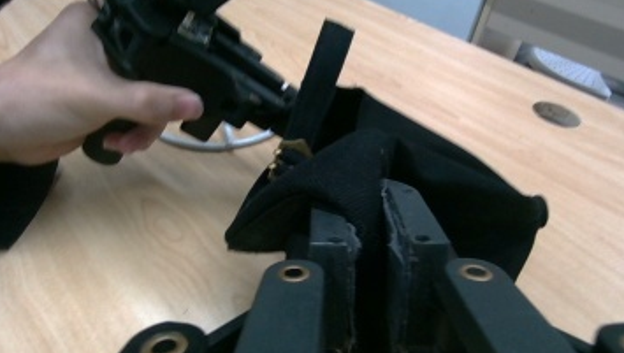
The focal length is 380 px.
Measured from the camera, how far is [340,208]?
0.090 meters

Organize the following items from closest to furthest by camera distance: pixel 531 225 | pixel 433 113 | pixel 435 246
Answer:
1. pixel 435 246
2. pixel 531 225
3. pixel 433 113

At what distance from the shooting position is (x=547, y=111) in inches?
15.70

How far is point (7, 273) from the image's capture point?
20.9 cm

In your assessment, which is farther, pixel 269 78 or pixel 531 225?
pixel 269 78

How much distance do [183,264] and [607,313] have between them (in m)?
0.254

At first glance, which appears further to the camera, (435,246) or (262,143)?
(262,143)

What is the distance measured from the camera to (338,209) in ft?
0.298

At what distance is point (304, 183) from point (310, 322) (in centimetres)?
4.5

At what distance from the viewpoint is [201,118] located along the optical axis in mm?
210

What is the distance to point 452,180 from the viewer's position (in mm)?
119

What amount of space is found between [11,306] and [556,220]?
13.58 inches

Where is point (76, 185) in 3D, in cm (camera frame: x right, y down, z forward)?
(-15.7, 0.6, 26.1)

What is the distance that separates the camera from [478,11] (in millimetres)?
1306

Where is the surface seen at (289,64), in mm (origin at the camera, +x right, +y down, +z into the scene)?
(-24, -122, 421)

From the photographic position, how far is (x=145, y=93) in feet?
0.634
